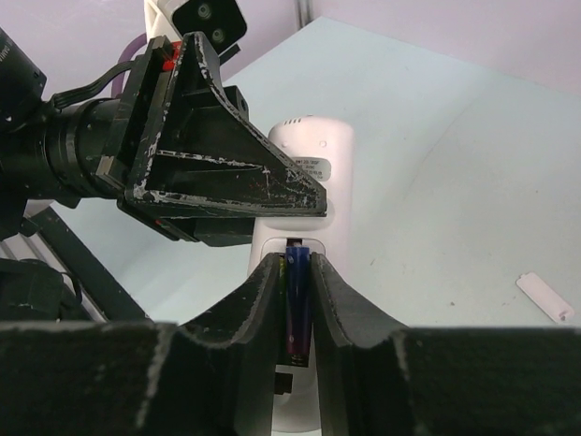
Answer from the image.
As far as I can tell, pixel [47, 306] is thirty-seven centimetres from the camera.
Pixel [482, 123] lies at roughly fifty-eight centimetres from the camera.
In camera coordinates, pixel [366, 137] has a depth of fifty-nine centimetres.
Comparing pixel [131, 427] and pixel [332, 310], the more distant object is pixel [332, 310].
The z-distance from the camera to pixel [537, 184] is fifty centimetres.
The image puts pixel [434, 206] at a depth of fifty centimetres.
